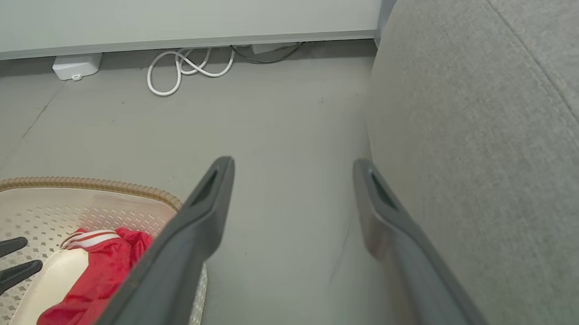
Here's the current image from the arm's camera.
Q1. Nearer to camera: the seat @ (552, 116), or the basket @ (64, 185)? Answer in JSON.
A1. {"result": "seat"}

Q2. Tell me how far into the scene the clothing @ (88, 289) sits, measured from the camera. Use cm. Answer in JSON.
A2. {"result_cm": 35.9}

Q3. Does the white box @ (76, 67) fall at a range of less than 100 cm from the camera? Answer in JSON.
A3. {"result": true}

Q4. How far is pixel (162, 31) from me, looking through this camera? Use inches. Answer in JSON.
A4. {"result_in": 24.5}

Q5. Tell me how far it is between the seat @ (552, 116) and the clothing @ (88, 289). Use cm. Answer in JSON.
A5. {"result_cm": 45.8}

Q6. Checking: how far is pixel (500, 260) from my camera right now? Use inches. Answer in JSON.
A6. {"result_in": 5.4}

